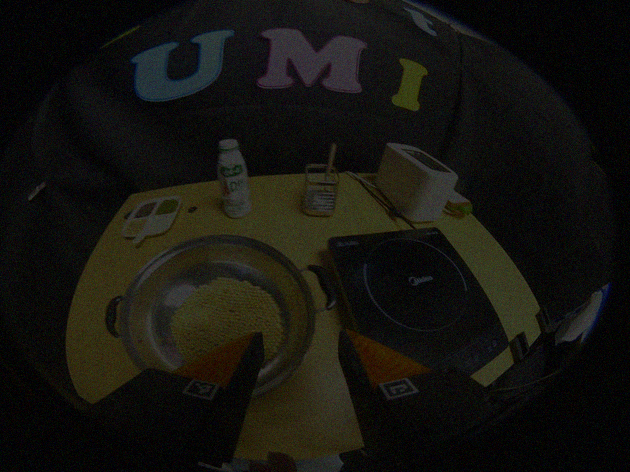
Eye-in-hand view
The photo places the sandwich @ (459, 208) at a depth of fifty-one centimetres.
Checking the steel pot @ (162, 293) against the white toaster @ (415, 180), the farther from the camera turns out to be the white toaster.
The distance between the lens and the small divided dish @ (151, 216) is forty-one centimetres.
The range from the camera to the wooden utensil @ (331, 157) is forty-eight centimetres.
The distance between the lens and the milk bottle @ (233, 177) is thirty-nine centimetres.
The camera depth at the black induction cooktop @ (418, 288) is twenty-eight centimetres.
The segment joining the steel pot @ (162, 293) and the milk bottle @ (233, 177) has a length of twenty-nine centimetres.
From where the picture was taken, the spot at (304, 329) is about twenty-four centimetres away.
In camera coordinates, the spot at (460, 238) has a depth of forty-seven centimetres.
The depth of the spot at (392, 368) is eight centimetres.
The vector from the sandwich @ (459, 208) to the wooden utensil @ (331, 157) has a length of forty-one centimetres.
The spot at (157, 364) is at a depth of seventeen centimetres.
